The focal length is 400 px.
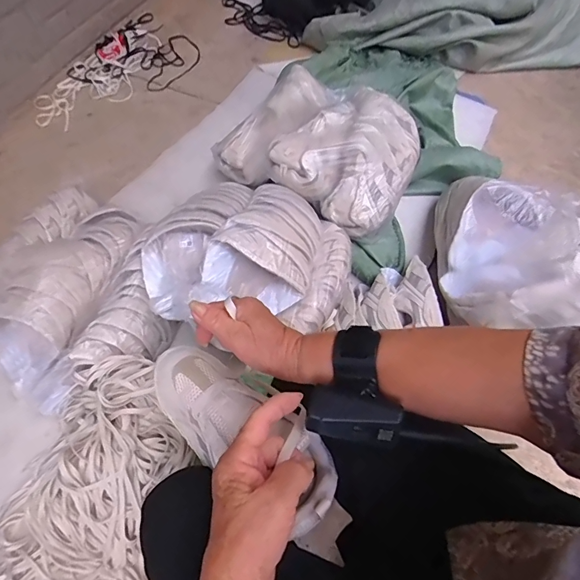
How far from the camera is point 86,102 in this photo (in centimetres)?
124.7

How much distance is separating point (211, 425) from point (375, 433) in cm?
17.3

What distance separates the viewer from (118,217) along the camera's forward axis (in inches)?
34.42

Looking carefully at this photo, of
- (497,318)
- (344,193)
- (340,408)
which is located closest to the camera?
(340,408)

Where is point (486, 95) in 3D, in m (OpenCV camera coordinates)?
(0.649, -0.644, 1.322)

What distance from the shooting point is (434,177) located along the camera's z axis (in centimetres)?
103.5

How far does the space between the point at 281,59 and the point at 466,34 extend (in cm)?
61.4

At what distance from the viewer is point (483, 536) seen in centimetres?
32.9

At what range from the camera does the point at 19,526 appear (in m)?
0.680

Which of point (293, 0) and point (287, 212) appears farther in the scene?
point (293, 0)

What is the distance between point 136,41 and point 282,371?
58.79 inches

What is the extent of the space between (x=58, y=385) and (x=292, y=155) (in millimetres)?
648

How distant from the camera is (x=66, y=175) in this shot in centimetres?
109.3

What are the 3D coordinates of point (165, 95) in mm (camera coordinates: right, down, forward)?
(-401, -623, 1282)

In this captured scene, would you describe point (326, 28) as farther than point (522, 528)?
Yes

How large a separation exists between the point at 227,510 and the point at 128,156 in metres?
1.112

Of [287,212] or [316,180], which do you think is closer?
[287,212]

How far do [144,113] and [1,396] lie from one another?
2.926 feet

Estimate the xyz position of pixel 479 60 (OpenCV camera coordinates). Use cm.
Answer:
(63.1, -76.5, 133.0)

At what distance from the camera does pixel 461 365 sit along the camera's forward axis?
0.926ft

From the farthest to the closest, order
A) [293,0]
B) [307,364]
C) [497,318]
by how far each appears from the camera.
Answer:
1. [293,0]
2. [497,318]
3. [307,364]

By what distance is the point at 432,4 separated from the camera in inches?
49.29

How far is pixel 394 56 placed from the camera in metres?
1.341
